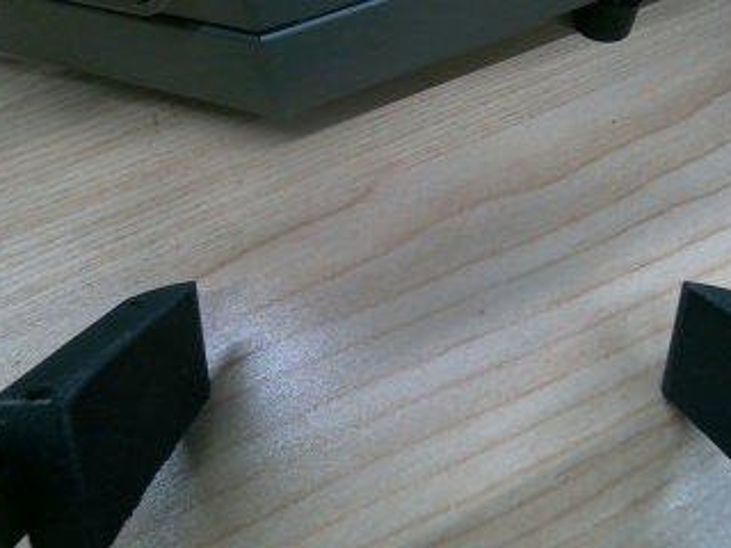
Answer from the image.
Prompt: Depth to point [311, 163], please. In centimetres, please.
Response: 17 centimetres or so.

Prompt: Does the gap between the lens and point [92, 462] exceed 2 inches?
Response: Yep.

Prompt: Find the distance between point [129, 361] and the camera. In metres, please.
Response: The depth is 0.08 metres.

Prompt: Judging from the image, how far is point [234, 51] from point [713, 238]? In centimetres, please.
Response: Best guess: 15 centimetres.

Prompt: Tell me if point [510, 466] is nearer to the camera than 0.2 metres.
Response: Yep.

